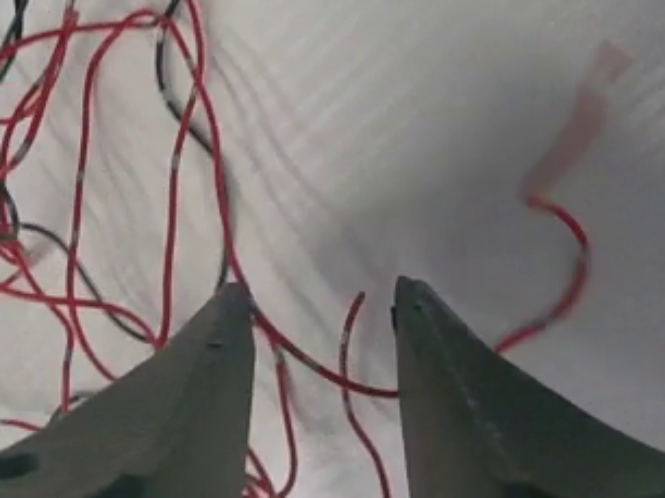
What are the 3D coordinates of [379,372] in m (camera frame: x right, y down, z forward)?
(0.009, 0.024, 0.165)

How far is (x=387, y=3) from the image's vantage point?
0.488 ft

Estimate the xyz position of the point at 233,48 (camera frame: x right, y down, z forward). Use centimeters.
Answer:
(-1.9, -3.9, 16.4)

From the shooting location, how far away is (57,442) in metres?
0.082

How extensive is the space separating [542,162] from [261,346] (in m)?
0.069

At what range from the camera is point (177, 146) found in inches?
6.90

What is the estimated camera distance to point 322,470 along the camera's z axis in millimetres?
175

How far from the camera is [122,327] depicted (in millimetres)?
192

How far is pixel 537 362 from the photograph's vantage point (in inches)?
5.91

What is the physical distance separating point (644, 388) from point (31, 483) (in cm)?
10.6

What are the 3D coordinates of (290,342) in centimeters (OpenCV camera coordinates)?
(-0.9, 1.9, 17.2)

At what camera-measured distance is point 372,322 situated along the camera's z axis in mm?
163

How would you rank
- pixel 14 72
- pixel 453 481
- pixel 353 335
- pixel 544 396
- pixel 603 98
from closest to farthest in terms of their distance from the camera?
1. pixel 453 481
2. pixel 544 396
3. pixel 603 98
4. pixel 353 335
5. pixel 14 72

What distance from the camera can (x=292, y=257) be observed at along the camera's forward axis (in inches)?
6.62

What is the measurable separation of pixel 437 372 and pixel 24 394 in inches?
5.55

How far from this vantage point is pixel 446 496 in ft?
0.266

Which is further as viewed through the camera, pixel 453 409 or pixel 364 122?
pixel 364 122

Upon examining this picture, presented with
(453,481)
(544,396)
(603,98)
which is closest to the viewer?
(453,481)

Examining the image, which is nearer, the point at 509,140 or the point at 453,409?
the point at 453,409

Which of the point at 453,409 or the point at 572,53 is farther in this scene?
the point at 572,53

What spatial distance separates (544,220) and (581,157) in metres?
0.012
